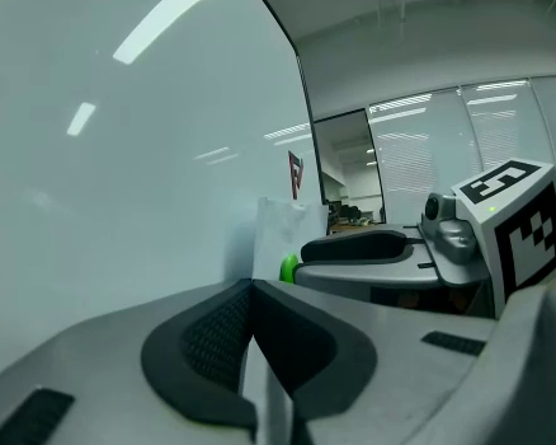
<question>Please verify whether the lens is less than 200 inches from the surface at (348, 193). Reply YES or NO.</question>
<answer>YES.</answer>
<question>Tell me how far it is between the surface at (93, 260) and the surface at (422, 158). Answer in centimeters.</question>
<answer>255.3</answer>
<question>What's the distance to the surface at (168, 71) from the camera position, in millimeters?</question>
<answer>63</answer>
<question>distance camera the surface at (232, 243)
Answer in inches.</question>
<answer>4.3</answer>
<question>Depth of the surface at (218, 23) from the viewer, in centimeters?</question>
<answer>9.5</answer>
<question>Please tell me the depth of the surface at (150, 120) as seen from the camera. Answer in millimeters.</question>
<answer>59</answer>
